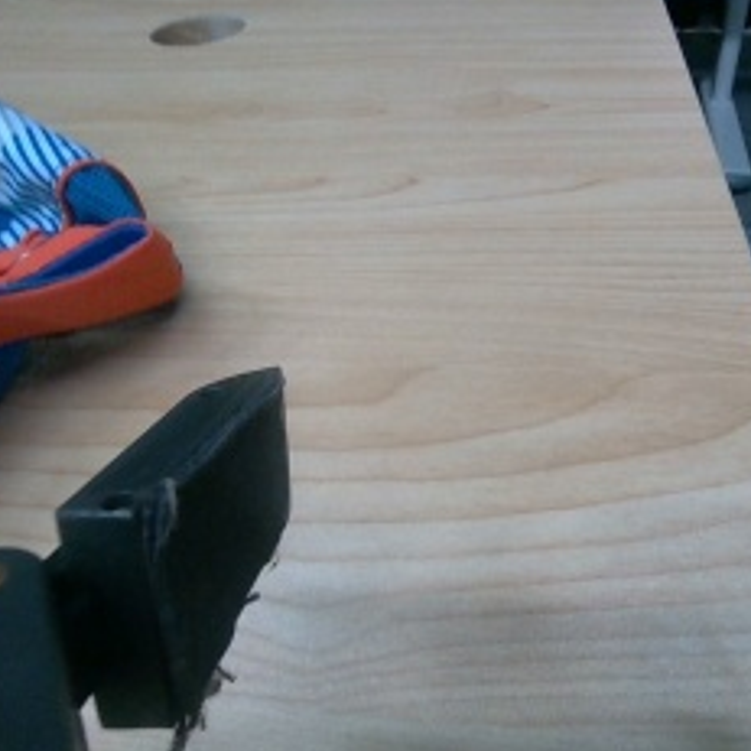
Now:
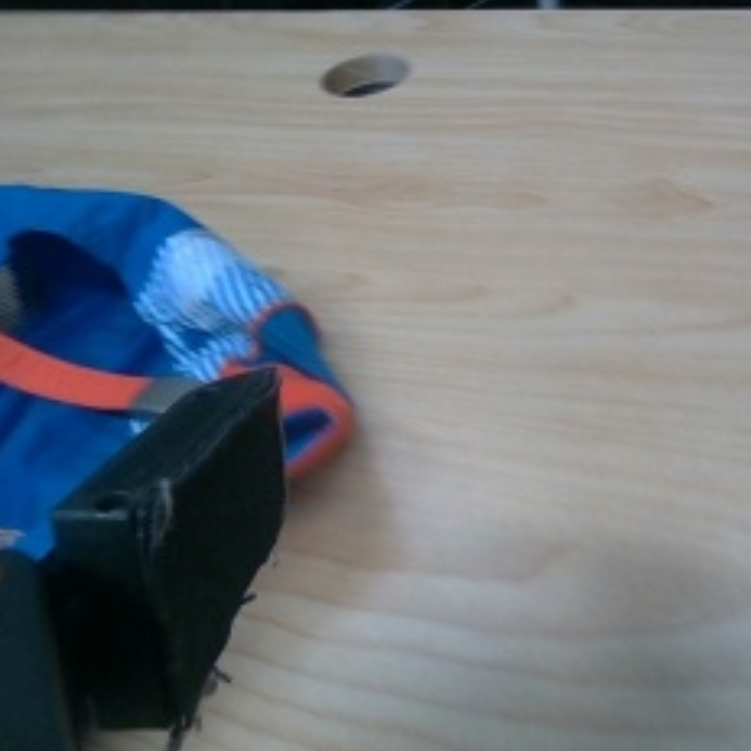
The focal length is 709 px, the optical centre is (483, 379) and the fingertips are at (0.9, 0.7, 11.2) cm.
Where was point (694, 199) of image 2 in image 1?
[531, 103]
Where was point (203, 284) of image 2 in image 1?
out of view
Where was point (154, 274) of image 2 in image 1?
out of view
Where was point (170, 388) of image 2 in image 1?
out of view
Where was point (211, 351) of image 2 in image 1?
[13, 233]
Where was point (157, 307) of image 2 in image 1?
out of view
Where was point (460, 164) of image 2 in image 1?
[297, 89]
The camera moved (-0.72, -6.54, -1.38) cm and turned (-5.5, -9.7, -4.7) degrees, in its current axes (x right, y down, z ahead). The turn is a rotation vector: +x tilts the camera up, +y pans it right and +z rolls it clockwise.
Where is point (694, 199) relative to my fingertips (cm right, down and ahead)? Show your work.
In image 1: (531, 103)
Lens distortion: small
With the camera's turn undone = (531, 103) rotated by (5.5, 9.7, 4.7) degrees = (687, 22)
Shift in y = 22 - 199 = -177 px
Pixels from centre = 22 - 379 = -357 px
Depth = (focal length × move down - pixels from centre × move ahead) / shift = (709 × (-6.54) - (-357) × (-1.38)) / (-177) = (-4636.86 - 492.66) / (-177) = -5129.52 / (-177) = 29.0 cm
Right of the camera = (x - centre x) × depth / focal length = (694 - 483) × 29.0 / 709 = 8.6 cm
Down from the camera = (y - centre y) × depth / focal length = (199 - 379) × 29.0 / 709 = -7.4 cm
From the fingertips = (right, down, depth) - fingertips = (8.6, -7.4, 29.0) - (0.9, 0.7, 11.2) = (7.7, -8.1, 17.8) cm
If I closed now, would that point be between the fingertips? no
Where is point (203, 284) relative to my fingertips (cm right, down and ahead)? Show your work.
In image 1: out of view, so can't triangulate
Depth ≈ 22.3 cm
Right of the camera = (x - centre x) × depth / focal length = (203 - 483) × 22.3 / 709 = -8.8 cm
Down from the camera = (y - centre y) × depth / focal length = (284 - 379) × 22.3 / 709 = -3.0 cm
From the fingertips = (right, down, depth) - fingertips = (-8.8, -3.0, 22.3) - (0.9, 0.7, 11.2) = (-9.7, -3.7, 11.1) cm
If I closed now, would that point be between the fingertips? no
